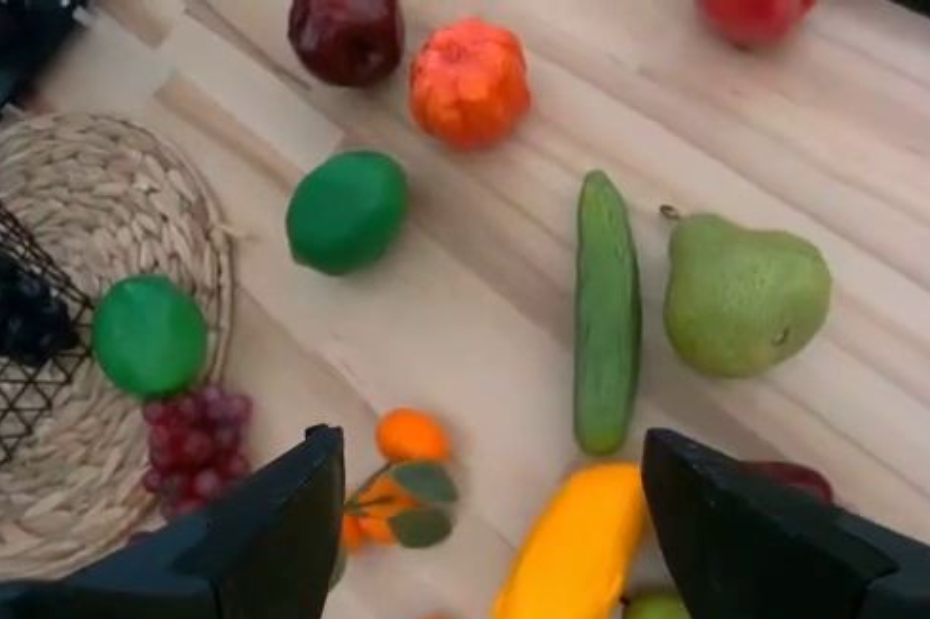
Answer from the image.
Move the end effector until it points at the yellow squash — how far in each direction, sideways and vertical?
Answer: right by 4.6 cm / down by 17.0 cm
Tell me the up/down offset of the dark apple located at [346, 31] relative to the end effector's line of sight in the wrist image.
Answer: up by 10.7 cm
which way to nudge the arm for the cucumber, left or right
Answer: right
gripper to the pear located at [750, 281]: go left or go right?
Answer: right
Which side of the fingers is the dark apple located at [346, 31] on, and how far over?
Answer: left by 7.3 cm
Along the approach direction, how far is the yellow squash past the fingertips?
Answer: about 14.7 cm
